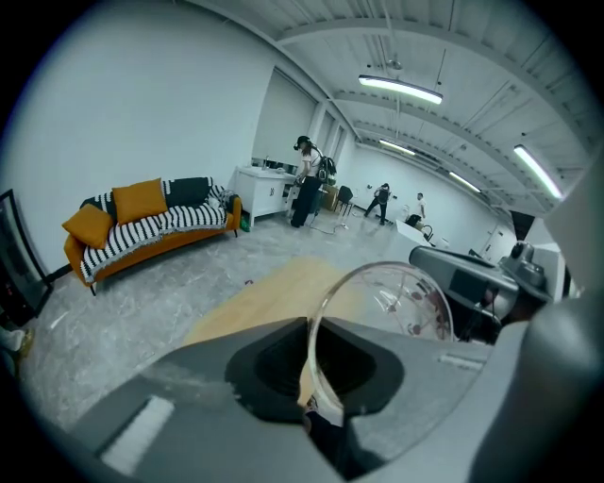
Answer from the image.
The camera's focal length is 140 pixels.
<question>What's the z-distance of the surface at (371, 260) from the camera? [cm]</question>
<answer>226cm</answer>
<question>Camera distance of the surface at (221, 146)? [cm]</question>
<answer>145cm</answer>
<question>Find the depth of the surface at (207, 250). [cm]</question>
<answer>139cm</answer>
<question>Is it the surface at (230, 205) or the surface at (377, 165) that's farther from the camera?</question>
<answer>the surface at (377, 165)</answer>
